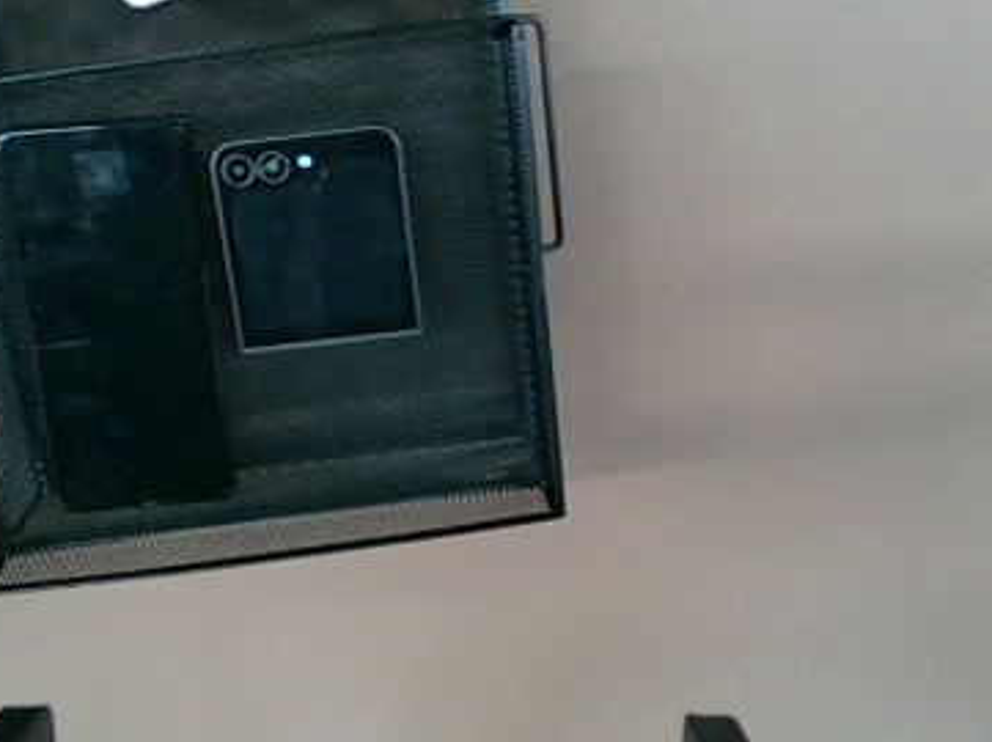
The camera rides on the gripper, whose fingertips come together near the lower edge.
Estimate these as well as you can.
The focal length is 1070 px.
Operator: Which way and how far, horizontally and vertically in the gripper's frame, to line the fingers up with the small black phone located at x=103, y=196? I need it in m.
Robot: Left: 0.119 m, up: 0.091 m
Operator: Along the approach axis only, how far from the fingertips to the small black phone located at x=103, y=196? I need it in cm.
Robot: Approximately 25.4 cm
